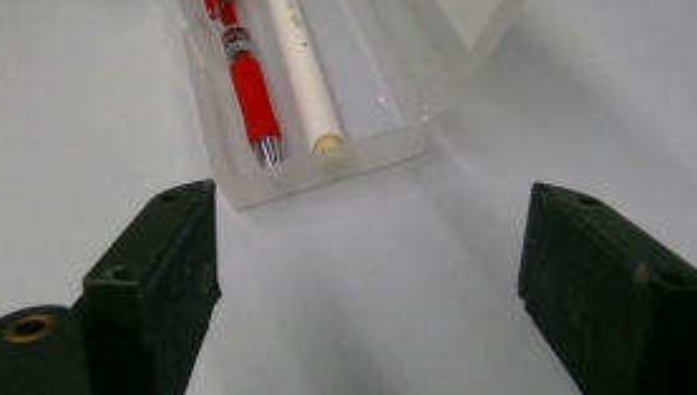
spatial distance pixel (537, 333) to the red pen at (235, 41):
0.145 m.
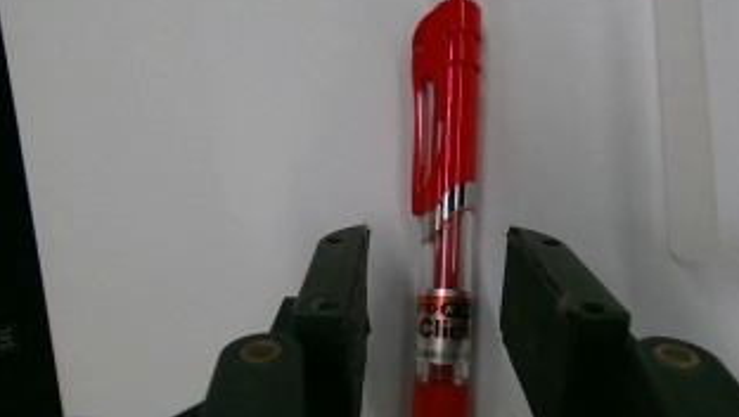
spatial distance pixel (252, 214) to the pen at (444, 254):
0.047 m.
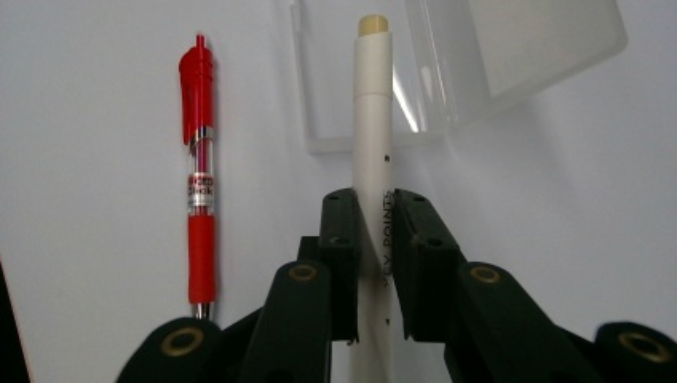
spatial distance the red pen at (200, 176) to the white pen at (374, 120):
0.101 m.
